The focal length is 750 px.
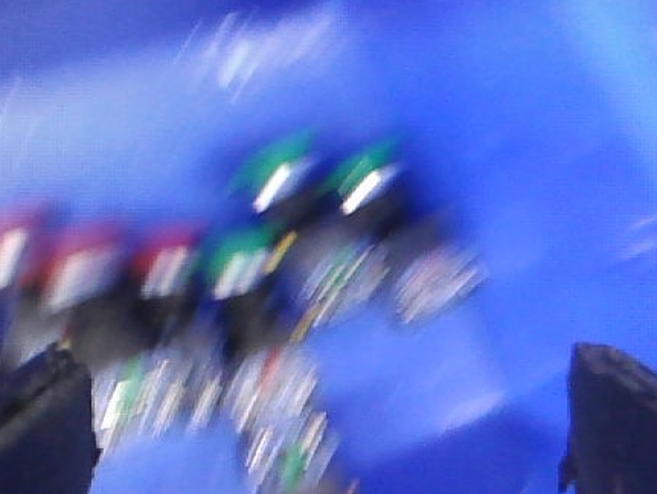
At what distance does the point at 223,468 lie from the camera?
0.978ft

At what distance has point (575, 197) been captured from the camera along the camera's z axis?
261mm

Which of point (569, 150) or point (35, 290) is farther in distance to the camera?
point (35, 290)

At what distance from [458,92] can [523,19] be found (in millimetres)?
58

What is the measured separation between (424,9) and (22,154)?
180 millimetres

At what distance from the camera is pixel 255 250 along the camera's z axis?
0.319m

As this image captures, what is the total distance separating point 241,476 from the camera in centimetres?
30.0

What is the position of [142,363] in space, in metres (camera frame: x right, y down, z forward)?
(-0.072, 0.045, 0.293)

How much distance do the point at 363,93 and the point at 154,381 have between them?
16.3 centimetres

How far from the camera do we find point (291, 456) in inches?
12.05

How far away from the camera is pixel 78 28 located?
0.320 m

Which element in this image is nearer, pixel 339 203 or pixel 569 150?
pixel 569 150

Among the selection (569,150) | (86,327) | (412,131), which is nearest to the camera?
(569,150)

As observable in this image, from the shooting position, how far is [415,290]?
328 mm

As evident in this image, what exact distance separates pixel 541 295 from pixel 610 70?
0.353 ft

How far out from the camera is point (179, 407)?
295mm

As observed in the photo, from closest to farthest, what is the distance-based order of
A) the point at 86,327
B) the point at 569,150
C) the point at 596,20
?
the point at 596,20, the point at 569,150, the point at 86,327

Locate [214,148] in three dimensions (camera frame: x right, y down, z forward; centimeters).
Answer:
(-5.1, -4.4, 33.2)

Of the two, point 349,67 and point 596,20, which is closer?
point 596,20

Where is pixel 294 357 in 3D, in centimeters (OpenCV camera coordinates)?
(-1.4, 4.6, 31.6)

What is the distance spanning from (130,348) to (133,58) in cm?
12.9

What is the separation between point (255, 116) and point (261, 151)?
1.7 cm

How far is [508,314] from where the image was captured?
333mm
